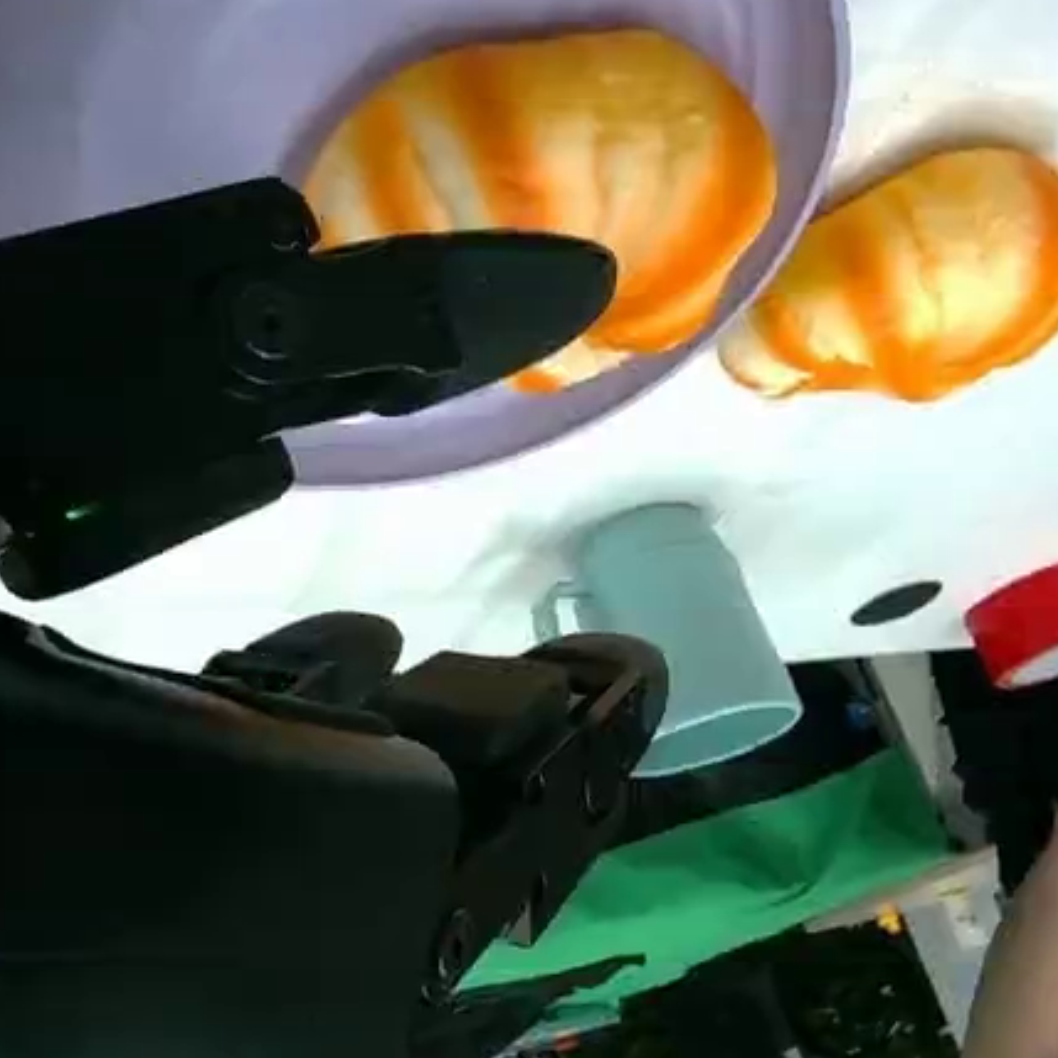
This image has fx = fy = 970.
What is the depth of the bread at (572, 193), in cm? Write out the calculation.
True size ≈ 8.1 cm
Endpoints: (407, 67), (713, 301)
Apparent size = √((713 - 407)² + (301 - 67)²) = 385 px
Depth = focal length × true size / apparent size = 970 × 8.1 / 385 = 20.4 cm
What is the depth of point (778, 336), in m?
0.28
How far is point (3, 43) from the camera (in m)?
0.17
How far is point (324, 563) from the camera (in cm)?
37.9
